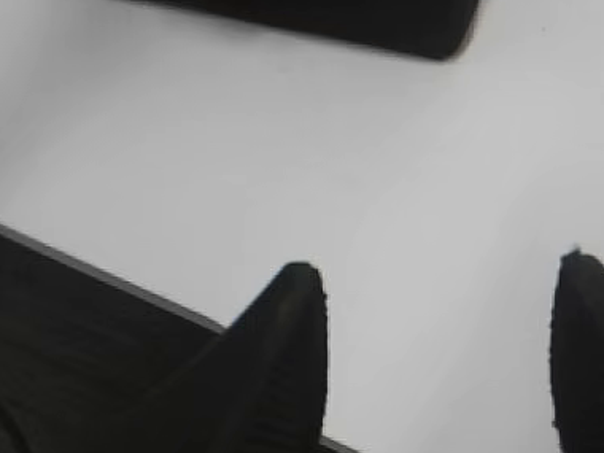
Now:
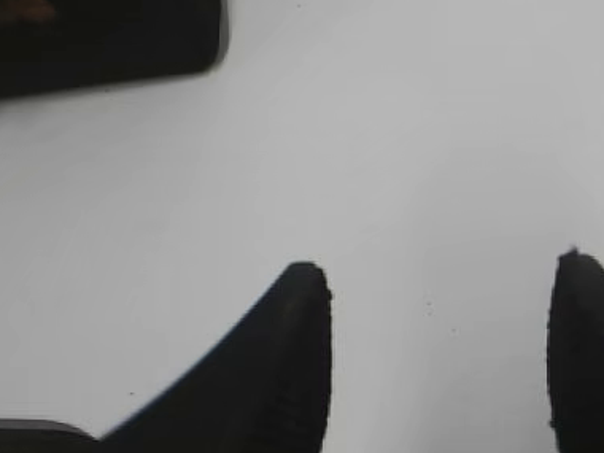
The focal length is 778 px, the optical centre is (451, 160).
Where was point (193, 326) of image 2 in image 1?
[363, 280]
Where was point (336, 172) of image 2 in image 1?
[530, 190]
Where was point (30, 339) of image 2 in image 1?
[227, 237]
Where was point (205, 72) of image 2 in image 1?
[442, 61]
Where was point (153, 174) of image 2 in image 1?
[371, 133]
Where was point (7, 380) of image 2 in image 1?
[197, 265]
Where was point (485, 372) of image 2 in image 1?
out of view
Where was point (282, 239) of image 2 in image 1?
[463, 232]
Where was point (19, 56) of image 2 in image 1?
out of view
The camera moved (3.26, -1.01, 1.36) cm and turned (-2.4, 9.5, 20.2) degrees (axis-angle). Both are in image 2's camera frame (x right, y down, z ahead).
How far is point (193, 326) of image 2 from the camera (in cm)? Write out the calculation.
In image 1: (363, 280)
Lens distortion: small
Without the rotation = (363, 280) rotated by (2.4, -9.5, -20.2) degrees = (275, 297)
Shift in x = 275 - 193 = 82 px
Pixels from centre = 275 - 451 = -176 px
Depth = (focal length * move right - pixels from centre * move ahead) / shift = (778 * 3.26 - (-176) * 1.36) / 82 = (2536.28 - (-239.36)) / 82 = 2775.64 / 82 = 33.8 cm
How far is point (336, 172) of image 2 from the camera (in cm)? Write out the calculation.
In image 1: (530, 190)
Lens distortion: small
Without the rotation = (530, 190) rotated by (2.4, -9.5, -20.2) degrees = (403, 151)
Shift in x = 403 - 336 = 67 px
Pixels from centre = 403 - 451 = -48 px
Depth = (focal length * move right - pixels from centre * move ahead) / shift = (778 * 3.26 - (-48) * 1.36) / 67 = (2536.28 - (-65.28)) / 67 = 2601.56 / 67 = 38.8 cm
